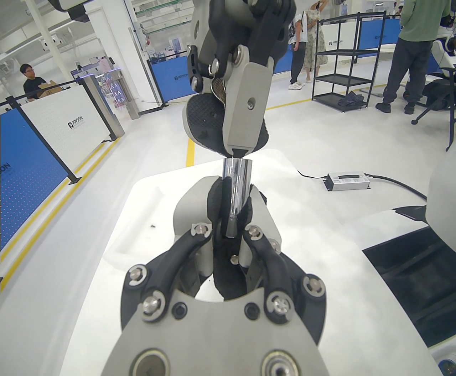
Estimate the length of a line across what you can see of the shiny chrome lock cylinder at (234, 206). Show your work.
True span ≈ 5.0 cm
Opposite edges: (233, 237), (238, 158)
Span in the image = √((238 - 233)² + (237 - 158)²) = 79 px
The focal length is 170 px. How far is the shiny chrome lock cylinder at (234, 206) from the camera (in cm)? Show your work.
Depth = focal length × true span / span in the image = 170 × 5.0 / 79 = 10.8 cm
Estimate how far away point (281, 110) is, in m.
2.760
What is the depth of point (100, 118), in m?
3.218
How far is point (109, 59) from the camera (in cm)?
385.6
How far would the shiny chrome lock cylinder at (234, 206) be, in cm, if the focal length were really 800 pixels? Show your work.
Depth = focal length × true span / span in the image = 800 × 5.0 / 79 = 50.6 cm
